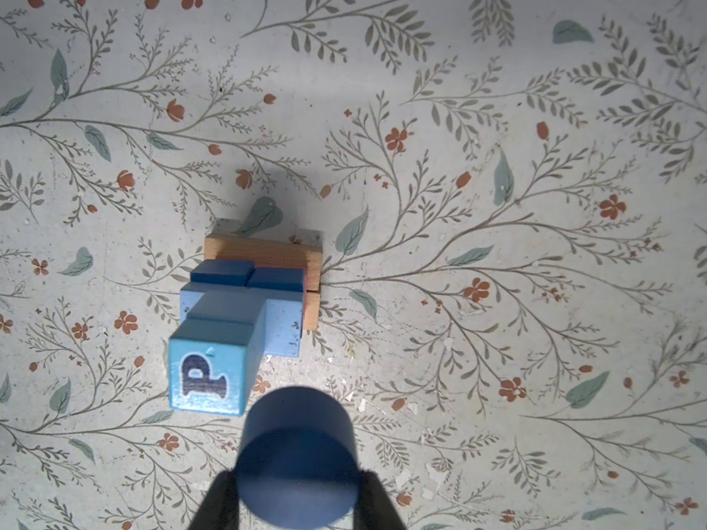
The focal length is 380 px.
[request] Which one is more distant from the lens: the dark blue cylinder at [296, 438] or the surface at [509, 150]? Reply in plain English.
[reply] Of the pair the dark blue cylinder at [296, 438] and the surface at [509, 150], the one farther out is the surface at [509, 150].
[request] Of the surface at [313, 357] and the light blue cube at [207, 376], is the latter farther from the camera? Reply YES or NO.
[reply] NO
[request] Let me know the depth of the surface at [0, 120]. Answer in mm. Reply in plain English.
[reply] In camera coordinates, the surface at [0, 120] has a depth of 212 millimetres.
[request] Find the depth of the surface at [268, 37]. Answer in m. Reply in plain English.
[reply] Relative to the camera, the surface at [268, 37] sits at a depth of 0.218 metres.
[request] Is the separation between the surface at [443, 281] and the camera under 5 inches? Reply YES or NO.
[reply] NO
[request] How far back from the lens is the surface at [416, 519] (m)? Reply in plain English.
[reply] Along the camera's viewing axis, the surface at [416, 519] is 0.306 metres out.
